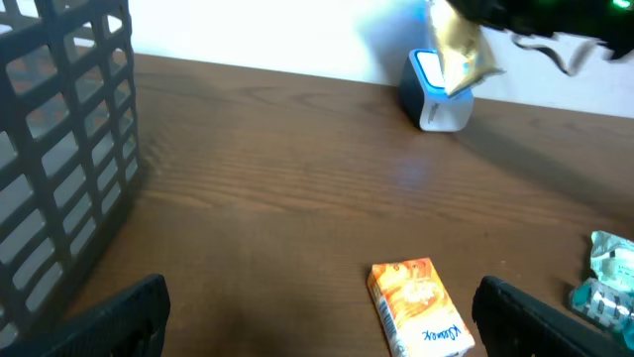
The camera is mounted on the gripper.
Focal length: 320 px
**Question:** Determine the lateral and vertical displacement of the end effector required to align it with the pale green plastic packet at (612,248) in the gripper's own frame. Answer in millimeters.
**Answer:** 295 mm to the right; 131 mm down

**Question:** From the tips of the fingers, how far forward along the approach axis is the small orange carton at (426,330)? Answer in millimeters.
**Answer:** 86 mm

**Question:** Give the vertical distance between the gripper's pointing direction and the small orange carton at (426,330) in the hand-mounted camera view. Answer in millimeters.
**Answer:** 124 mm down

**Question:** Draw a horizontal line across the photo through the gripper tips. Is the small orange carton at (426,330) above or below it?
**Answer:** below

